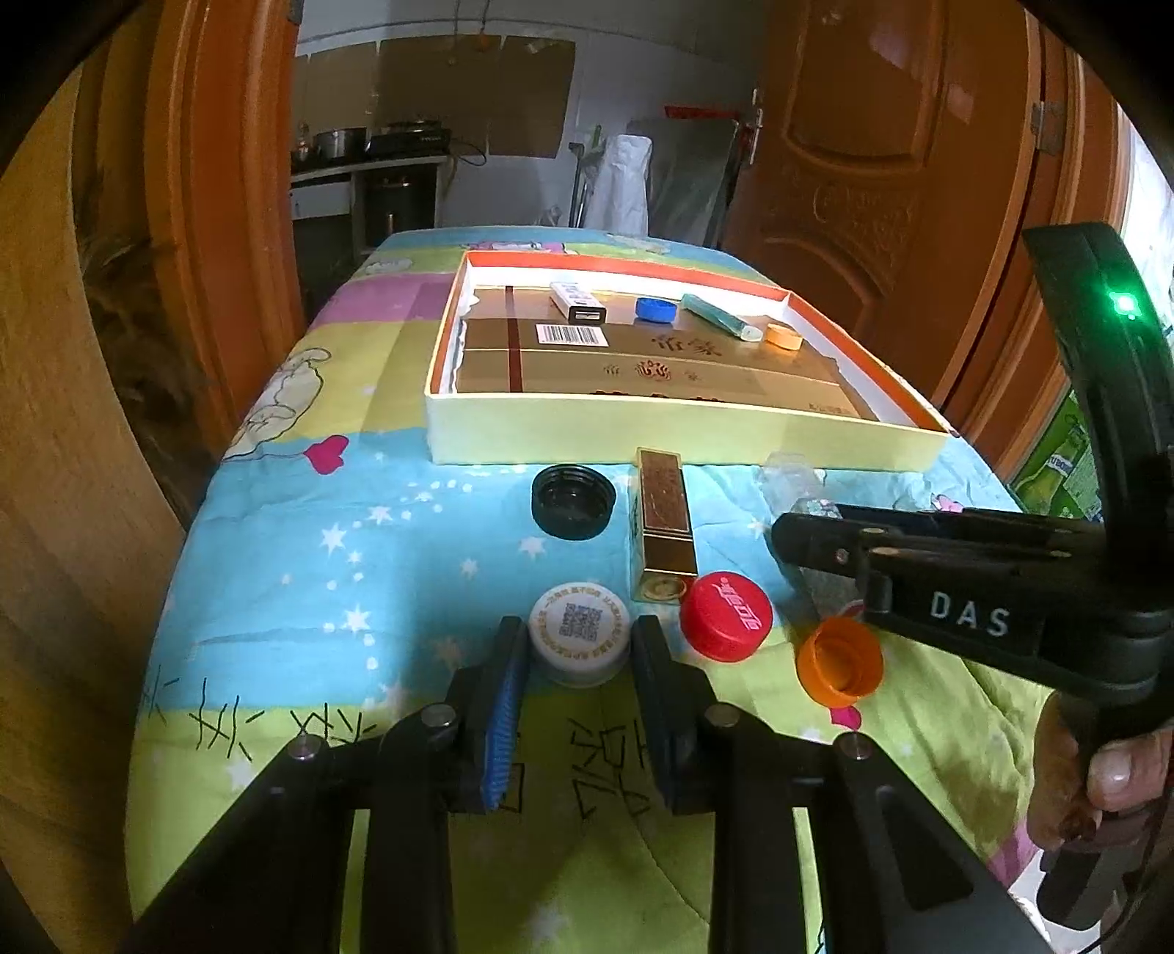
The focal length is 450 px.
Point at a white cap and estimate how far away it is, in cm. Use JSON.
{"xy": [580, 624], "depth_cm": 12.3}
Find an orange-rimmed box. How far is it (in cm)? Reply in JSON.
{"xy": [511, 425], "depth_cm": 16.8}
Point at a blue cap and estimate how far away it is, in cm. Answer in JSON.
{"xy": [650, 310], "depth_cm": 29.6}
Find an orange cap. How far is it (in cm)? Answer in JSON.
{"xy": [841, 664], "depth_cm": 12.9}
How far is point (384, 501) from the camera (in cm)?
15.8
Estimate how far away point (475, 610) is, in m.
0.133
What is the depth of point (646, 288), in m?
0.349
